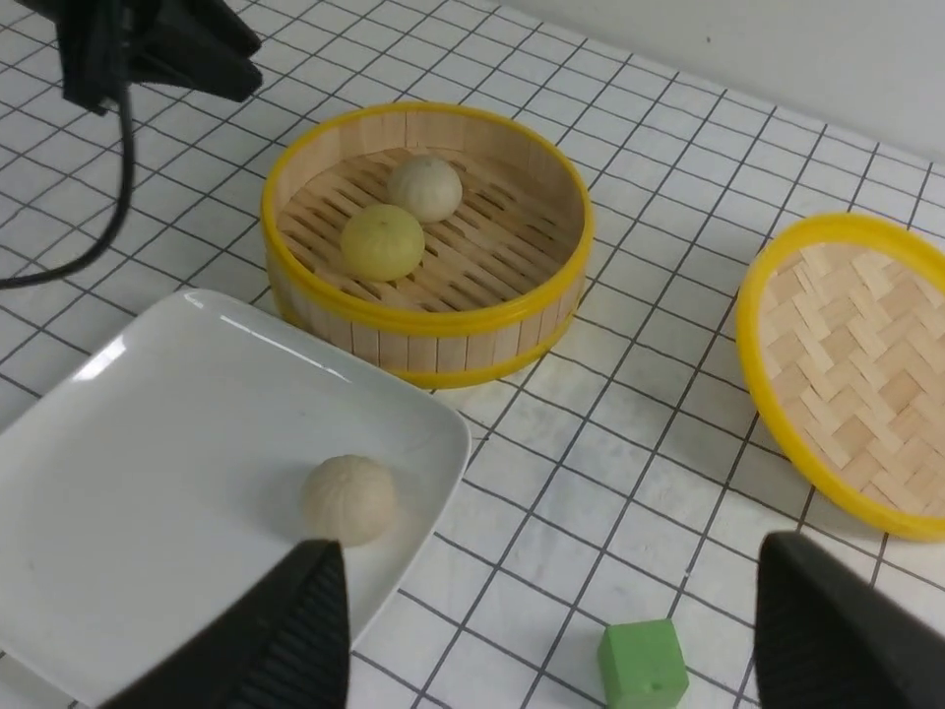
the basket at column 452, row 326 measured width - 22.8 centimetres
